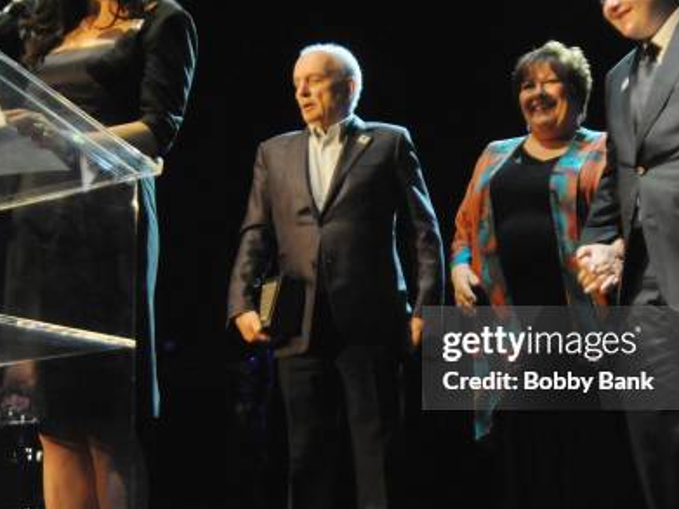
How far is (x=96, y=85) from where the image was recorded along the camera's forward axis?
6.65 feet

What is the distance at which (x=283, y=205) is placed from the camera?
2893 millimetres

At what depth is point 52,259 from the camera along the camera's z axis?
57.2 inches

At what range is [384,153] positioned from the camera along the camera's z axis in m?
2.85

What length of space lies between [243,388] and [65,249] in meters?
3.53

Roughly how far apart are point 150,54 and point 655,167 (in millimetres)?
1009

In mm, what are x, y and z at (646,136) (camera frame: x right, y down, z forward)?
(615, -237, 2270)

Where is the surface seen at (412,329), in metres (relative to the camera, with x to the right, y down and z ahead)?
(0.18, 0.18, 2.78)

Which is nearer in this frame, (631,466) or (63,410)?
(63,410)

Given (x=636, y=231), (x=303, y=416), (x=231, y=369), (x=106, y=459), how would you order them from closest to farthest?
(x=106, y=459) → (x=636, y=231) → (x=303, y=416) → (x=231, y=369)

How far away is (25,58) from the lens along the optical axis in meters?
2.16

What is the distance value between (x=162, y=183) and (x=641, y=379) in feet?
12.4

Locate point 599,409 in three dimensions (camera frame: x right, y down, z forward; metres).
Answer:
(0.61, 0.36, 2.66)

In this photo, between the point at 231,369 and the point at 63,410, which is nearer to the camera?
the point at 63,410

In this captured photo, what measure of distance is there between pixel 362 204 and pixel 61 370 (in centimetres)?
138

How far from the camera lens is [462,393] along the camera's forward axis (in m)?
3.49

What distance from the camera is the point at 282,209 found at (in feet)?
9.50

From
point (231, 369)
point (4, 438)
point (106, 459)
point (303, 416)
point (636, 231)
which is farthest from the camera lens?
point (231, 369)

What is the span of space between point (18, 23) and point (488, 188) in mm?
1433

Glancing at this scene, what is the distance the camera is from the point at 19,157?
1413 mm

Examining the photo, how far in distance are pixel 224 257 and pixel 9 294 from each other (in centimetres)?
451

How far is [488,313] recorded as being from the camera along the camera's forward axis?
2837mm
